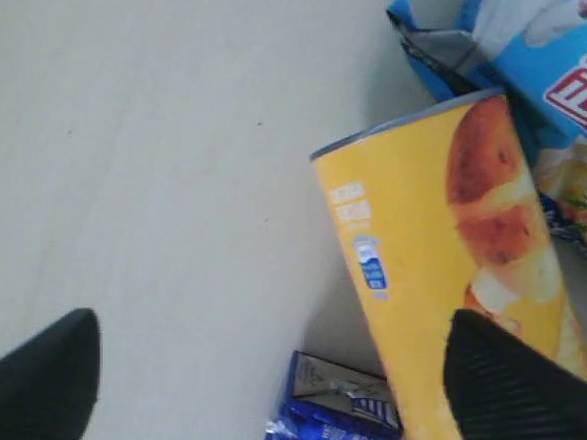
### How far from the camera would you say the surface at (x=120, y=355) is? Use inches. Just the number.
9.5

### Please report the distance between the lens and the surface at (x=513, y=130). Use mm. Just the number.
162

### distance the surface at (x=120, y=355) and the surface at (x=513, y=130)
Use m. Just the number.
0.192

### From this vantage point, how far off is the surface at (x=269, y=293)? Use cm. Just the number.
23.4

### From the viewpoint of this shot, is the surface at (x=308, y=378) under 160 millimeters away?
no

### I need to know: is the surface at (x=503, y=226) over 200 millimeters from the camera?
no

